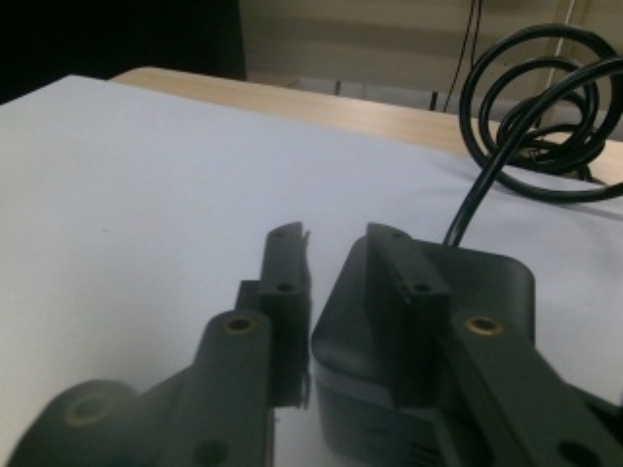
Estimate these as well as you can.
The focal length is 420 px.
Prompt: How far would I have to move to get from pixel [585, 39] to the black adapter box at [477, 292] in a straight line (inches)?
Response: Around 7.9 inches, point to point.

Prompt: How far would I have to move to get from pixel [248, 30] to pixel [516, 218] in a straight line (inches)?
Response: Around 63.5 inches, point to point.

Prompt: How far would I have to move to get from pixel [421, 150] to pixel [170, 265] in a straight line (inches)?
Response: Around 7.6 inches, point to point.

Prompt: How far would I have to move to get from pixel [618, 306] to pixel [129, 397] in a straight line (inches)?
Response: Around 8.4 inches, point to point.

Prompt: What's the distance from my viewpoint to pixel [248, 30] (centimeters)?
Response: Depth: 161.5 centimeters.

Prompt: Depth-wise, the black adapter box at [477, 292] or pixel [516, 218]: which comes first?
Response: Closer: the black adapter box at [477, 292]

